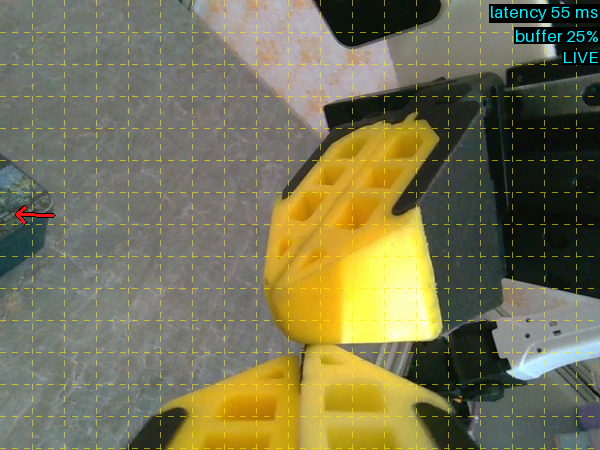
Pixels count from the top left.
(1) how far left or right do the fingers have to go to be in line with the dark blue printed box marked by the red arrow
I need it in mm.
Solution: Approximately 225 mm to the left.
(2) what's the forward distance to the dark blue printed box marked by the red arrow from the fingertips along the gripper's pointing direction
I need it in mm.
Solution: Something like 192 mm.
